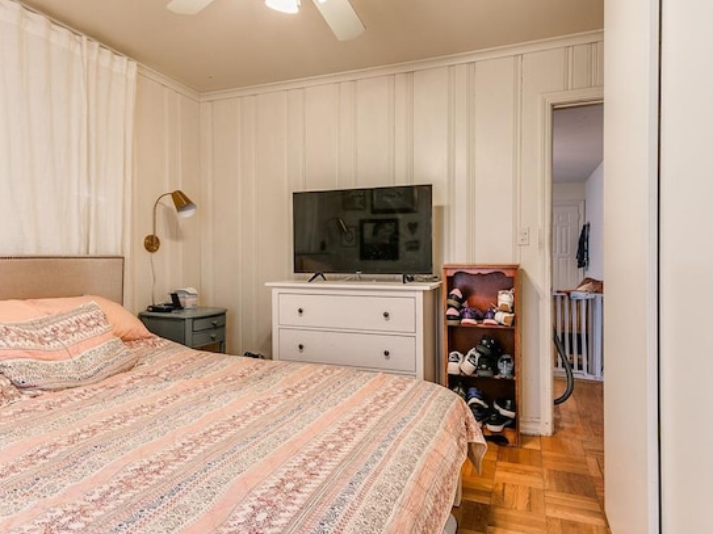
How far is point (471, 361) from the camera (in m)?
3.11
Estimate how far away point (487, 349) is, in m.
3.15
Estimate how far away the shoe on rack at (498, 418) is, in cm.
306.2
